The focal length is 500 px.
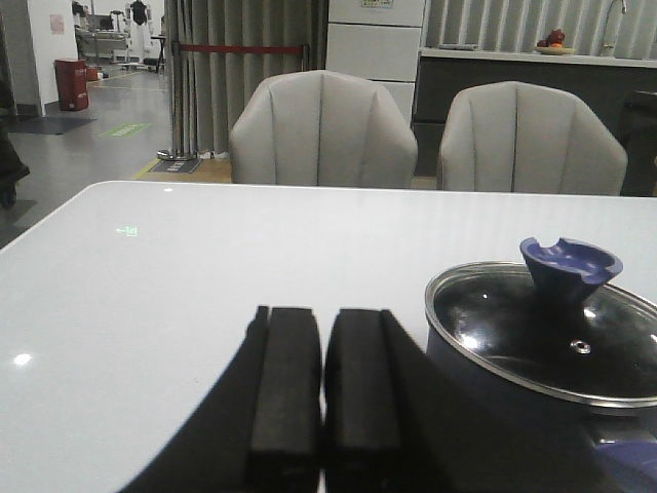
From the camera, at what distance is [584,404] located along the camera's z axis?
0.870 ft

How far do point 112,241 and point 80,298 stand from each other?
0.144 metres

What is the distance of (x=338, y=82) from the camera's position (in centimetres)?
135.2

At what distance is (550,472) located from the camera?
0.061 metres

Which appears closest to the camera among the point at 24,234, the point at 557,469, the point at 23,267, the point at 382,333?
the point at 557,469

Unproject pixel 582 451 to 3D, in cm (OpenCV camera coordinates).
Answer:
(13.3, 12.0, 26.7)

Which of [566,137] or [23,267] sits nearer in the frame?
[23,267]

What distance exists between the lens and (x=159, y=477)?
0.197 feet

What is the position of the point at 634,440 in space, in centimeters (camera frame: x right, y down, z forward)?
(15.4, 10.9, 25.5)

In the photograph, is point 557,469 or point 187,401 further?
point 187,401

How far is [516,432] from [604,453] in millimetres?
227

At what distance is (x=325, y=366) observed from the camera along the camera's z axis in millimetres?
95

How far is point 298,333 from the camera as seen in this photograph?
0.098 m

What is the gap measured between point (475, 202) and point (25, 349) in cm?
69.6

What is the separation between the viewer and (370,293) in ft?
1.792

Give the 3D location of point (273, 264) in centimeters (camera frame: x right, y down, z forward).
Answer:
(-6.7, 4.9, 59.9)

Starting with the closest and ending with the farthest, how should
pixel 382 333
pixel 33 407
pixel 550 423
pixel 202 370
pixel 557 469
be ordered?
1. pixel 557 469
2. pixel 382 333
3. pixel 550 423
4. pixel 33 407
5. pixel 202 370

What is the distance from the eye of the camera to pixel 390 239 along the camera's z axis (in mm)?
696

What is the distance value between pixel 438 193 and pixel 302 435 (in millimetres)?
873

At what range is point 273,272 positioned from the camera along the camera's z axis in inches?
22.78

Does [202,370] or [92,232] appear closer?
[202,370]

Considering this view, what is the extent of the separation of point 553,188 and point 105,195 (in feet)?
3.548

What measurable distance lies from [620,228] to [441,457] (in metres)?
0.848
